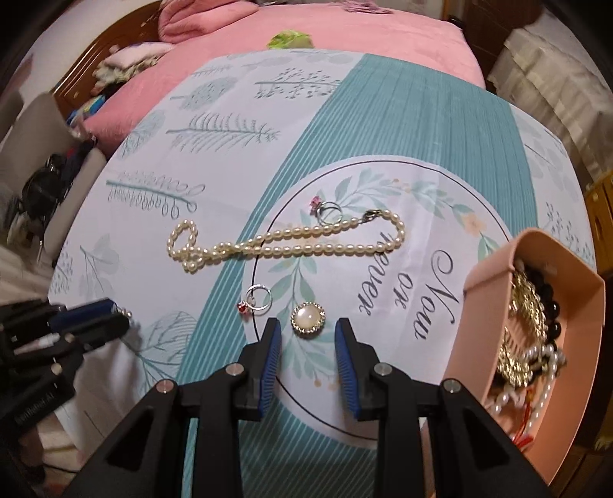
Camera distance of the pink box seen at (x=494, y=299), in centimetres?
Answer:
About 8.9 cm from the camera.
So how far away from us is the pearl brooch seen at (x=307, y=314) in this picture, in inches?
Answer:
Depth: 5.2 in.
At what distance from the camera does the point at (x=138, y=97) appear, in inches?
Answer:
Somewhere near 15.4 in.
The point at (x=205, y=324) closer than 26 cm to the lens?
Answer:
Yes.
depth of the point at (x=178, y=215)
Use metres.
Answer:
0.170 m from the camera.
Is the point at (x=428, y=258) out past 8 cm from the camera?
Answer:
Yes.
